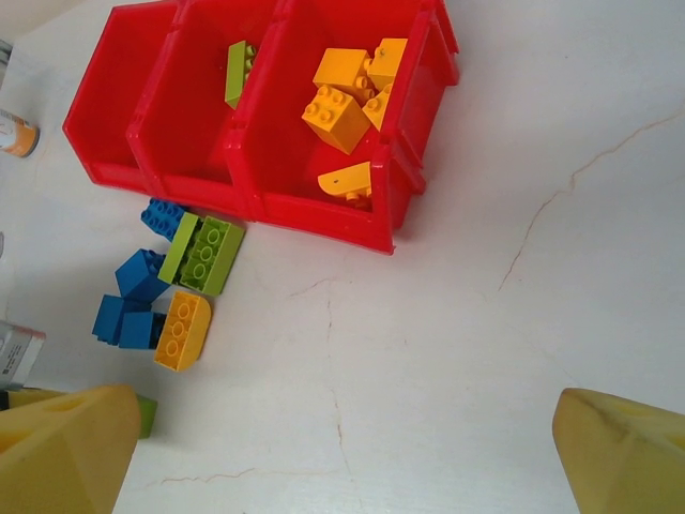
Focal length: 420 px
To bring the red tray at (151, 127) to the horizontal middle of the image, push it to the right.
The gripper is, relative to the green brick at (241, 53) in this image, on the right.
